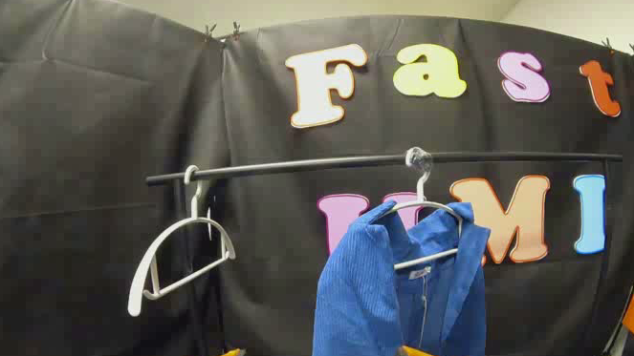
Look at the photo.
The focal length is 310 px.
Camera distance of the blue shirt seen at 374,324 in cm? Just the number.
27.7
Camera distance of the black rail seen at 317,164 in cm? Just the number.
43.7
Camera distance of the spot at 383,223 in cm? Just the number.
37.1
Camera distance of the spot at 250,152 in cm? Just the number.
94.5
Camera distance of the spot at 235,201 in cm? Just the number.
92.1
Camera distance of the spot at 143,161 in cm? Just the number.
67.1
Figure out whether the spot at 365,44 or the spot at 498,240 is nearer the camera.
spot at 498,240
